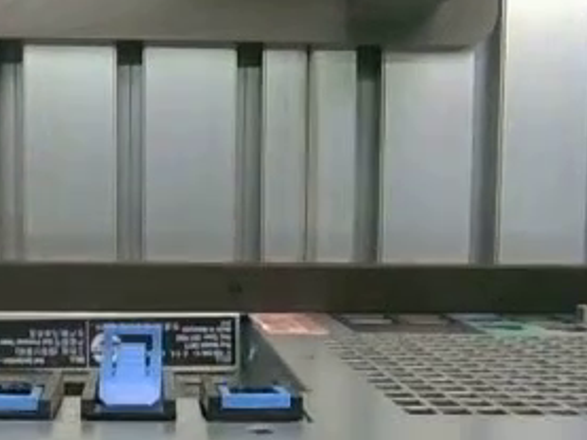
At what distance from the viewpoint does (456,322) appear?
25.4 cm

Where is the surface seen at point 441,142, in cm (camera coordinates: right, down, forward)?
(4.8, -2.6, 29.3)

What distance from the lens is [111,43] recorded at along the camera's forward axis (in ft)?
0.894

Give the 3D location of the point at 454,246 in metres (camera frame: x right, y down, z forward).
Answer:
(0.053, 0.009, 0.294)

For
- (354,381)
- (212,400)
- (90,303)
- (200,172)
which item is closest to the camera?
(212,400)

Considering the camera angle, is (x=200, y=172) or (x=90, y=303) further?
(x=200, y=172)

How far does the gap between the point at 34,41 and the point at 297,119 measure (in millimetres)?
91

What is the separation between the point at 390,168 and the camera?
0.290m

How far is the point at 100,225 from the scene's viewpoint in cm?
27.3

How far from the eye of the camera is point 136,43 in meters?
0.274

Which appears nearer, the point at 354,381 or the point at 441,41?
the point at 354,381

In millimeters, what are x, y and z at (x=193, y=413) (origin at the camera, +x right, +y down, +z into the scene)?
(-17, 32, 137)

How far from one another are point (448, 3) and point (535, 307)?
10.3cm

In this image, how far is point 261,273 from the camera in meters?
0.265

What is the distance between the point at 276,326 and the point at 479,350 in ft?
0.189

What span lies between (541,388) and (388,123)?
139mm

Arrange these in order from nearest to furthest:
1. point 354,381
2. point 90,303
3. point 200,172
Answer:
1. point 354,381
2. point 90,303
3. point 200,172

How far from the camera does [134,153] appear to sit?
10.83 inches

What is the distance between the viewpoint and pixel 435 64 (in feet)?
0.959

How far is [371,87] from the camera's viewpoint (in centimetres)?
28.9

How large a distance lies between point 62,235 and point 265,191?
0.070 m

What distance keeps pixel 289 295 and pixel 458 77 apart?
0.310 ft
